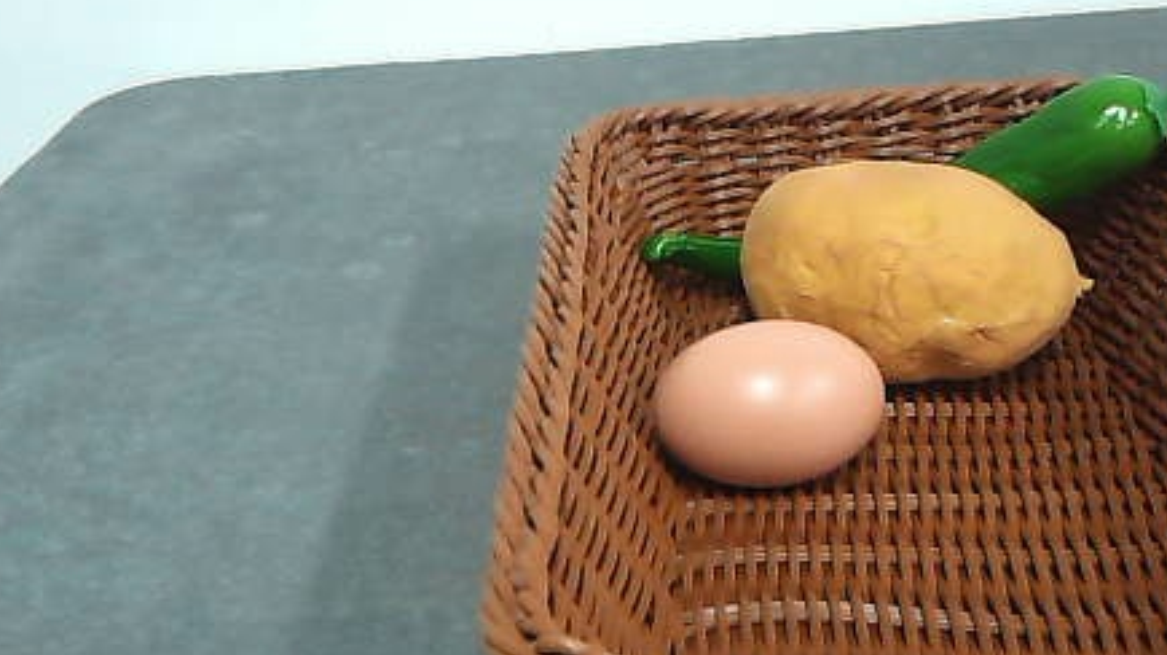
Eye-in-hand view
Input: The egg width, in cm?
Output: Probably around 5.9 centimetres.
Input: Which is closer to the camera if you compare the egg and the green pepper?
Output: The egg.
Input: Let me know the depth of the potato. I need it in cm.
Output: Around 32.4 centimetres.
